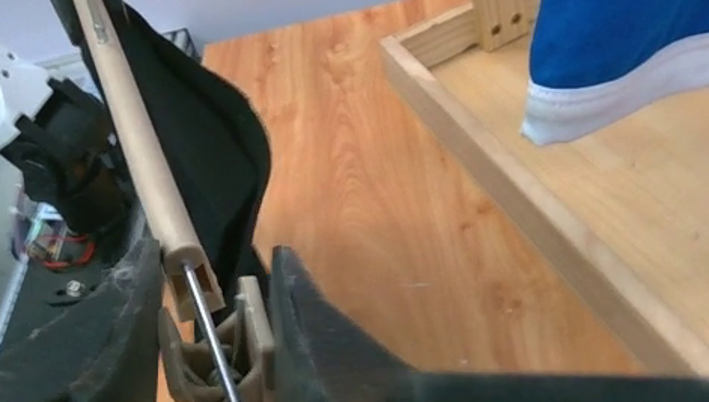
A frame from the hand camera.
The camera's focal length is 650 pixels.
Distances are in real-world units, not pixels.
Input: How far from the spot at pixel column 62, row 363 is the spot at pixel column 313, row 342? Tell me briefly.
Output: Looks like 1.3 in.
Input: How far from the spot at pixel column 613, row 51 is the spot at pixel column 261, row 101? Tell me briefly.
Output: Looks like 21.4 in.
Input: How far from the spot at pixel column 175, row 92 is the spot at pixel column 85, row 336? Tell me briefly.
Output: Looks like 7.3 in.
Input: Depth check: is the spot at pixel column 85, row 336 in front of the spot at pixel column 261, row 101 from the camera's point of view? (Y/N)
Output: Y
Input: Can you tell how much farther the camera is from the spot at pixel column 324, row 205 than from the spot at pixel column 613, row 51? Tell me briefly.
Output: Depth difference is 15.8 in.
Input: What depth would a depth sensor at the camera report for the spot at pixel column 175, row 92? Tell me briefly.
Output: About 10.0 in.
Input: How far from the camera would you say the spot at pixel column 313, row 342 is? Tell me briefly.
Output: Approximately 3.5 in.
